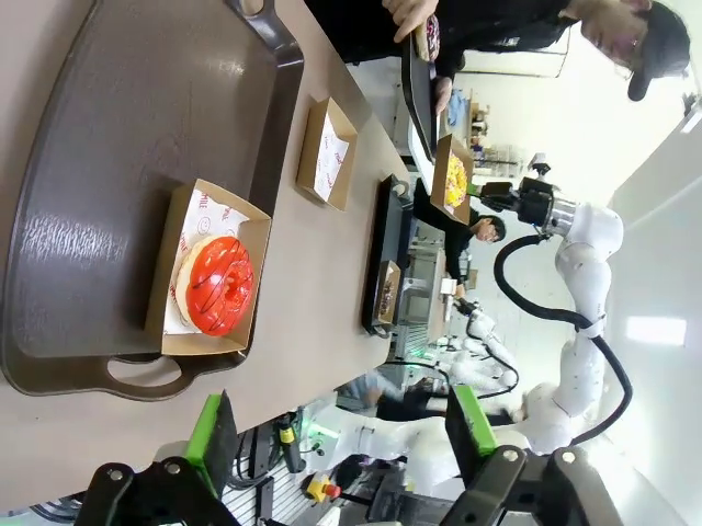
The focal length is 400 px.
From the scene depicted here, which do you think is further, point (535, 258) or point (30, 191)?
point (535, 258)

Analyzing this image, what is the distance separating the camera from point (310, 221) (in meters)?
0.600

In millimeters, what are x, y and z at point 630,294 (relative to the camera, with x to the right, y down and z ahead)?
(2605, 246, 3041)

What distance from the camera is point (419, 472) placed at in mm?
898

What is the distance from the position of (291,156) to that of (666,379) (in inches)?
119.31

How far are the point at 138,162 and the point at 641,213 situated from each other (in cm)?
393.4

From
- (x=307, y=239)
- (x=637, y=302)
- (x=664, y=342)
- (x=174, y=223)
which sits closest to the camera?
(x=174, y=223)

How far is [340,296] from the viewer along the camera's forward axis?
0.759 m

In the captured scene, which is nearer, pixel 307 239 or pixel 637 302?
pixel 307 239

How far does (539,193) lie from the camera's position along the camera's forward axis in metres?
0.646

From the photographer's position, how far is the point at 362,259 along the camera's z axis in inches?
33.80

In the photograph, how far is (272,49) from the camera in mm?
423

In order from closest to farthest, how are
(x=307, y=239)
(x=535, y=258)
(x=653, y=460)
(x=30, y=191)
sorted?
(x=30, y=191) < (x=307, y=239) < (x=653, y=460) < (x=535, y=258)

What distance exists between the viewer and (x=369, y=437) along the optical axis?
100.5 centimetres

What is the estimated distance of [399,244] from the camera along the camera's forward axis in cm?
113.0

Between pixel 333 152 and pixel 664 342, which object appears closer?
pixel 333 152

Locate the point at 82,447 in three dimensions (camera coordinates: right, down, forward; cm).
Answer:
(-21.5, 14.5, 24.3)

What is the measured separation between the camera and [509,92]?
3659 millimetres

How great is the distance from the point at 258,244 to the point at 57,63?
27.3cm

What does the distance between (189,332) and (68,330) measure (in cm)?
13.3

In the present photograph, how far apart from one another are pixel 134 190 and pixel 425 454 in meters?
0.892

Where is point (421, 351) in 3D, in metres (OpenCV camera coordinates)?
(0.517, 0.604, 2.795)

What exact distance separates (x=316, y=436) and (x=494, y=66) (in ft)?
12.581
